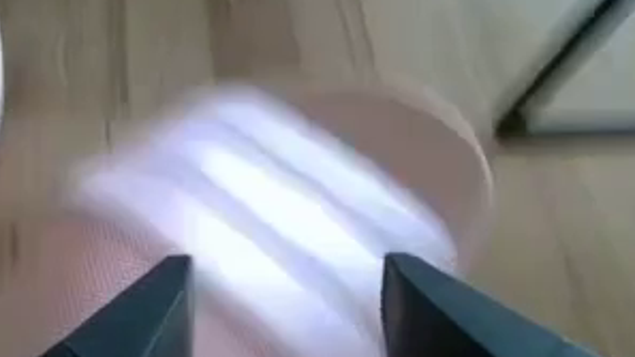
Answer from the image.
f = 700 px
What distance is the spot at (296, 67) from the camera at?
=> 271 mm
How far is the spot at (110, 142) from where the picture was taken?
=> 229 mm
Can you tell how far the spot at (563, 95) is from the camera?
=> 307 mm
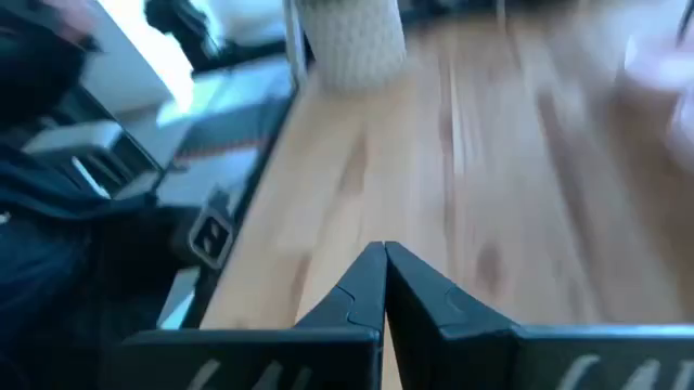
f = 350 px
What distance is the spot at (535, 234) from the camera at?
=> 262 mm
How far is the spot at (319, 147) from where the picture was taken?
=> 404 mm
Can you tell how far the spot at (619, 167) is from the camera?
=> 273 mm
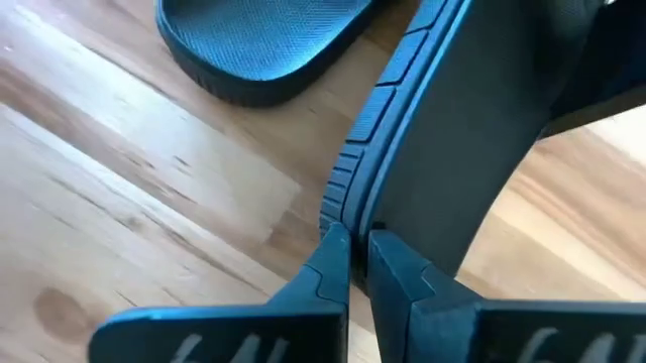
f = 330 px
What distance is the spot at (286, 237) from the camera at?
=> 164 mm
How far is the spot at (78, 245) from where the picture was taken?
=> 150 mm
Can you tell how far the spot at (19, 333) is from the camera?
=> 144 mm
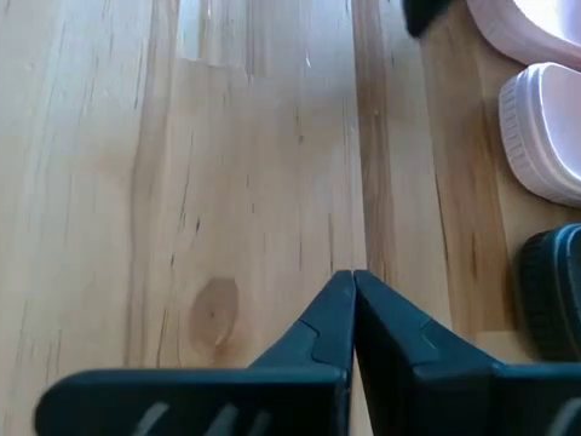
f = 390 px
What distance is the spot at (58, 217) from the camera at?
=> 139 mm
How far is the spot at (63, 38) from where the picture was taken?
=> 155 mm
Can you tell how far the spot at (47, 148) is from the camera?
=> 143 mm
